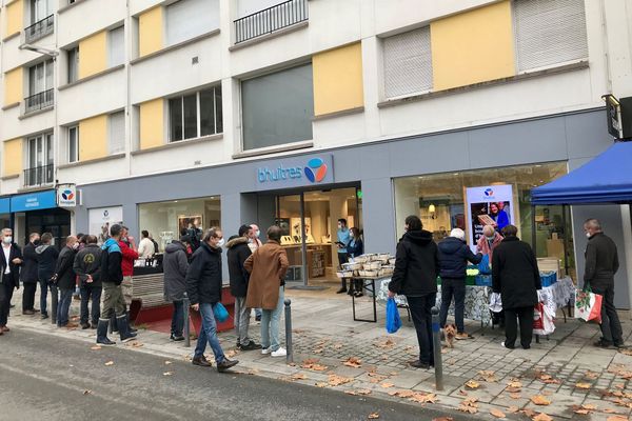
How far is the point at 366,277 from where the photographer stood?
352 inches

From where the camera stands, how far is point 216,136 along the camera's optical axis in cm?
1482

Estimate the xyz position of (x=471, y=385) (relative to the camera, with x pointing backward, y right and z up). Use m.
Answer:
(-5.39, 1.70, -1.92)

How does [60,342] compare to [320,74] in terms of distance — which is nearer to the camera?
[60,342]

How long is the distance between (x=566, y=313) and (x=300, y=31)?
9.38 m

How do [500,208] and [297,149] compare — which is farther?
[297,149]

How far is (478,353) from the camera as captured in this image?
6.75m

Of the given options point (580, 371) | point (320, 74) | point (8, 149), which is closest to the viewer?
point (580, 371)

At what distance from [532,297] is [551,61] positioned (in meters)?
5.54

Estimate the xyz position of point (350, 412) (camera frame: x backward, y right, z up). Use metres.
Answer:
(-4.84, 0.34, -1.99)

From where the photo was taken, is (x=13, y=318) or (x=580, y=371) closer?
(x=580, y=371)

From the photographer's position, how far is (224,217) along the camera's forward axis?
14562mm

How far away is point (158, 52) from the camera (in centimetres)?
1633

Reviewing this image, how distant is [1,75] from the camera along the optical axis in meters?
22.9

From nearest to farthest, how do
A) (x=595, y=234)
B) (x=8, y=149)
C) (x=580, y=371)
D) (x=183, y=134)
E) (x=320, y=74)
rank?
(x=580, y=371) → (x=595, y=234) → (x=320, y=74) → (x=183, y=134) → (x=8, y=149)

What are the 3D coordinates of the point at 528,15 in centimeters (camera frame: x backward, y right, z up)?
(-1012, 438, 403)

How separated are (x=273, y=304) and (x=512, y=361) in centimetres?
321

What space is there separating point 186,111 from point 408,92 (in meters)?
7.80

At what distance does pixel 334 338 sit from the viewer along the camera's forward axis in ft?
26.0

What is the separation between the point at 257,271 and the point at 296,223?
767 cm

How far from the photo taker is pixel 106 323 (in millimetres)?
8117

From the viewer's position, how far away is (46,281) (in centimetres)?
1063

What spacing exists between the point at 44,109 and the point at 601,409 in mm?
21804
